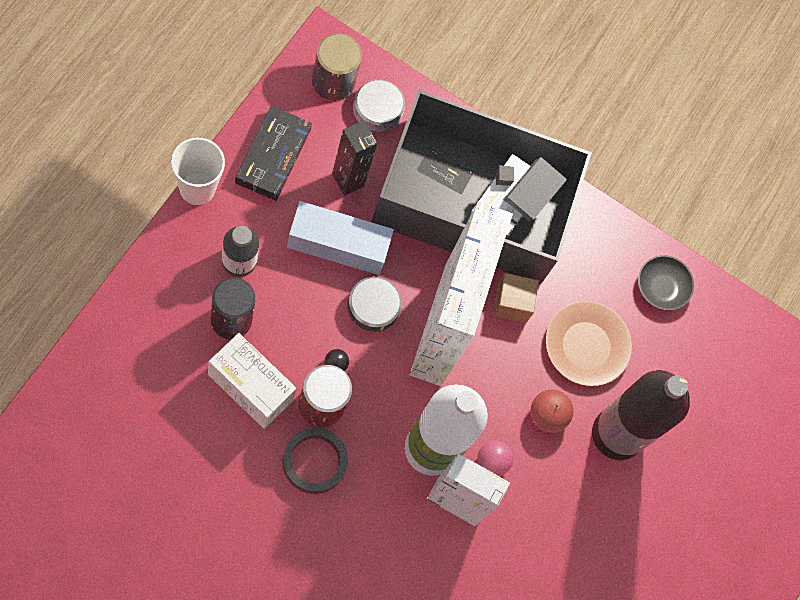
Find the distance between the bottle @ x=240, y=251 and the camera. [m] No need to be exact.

2.4

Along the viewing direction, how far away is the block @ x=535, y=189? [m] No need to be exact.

2.4

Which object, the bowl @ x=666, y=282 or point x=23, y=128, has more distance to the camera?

point x=23, y=128

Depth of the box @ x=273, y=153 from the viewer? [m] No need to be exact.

2.5

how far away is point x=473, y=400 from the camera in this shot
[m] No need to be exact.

2.1

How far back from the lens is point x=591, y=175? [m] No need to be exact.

3.4

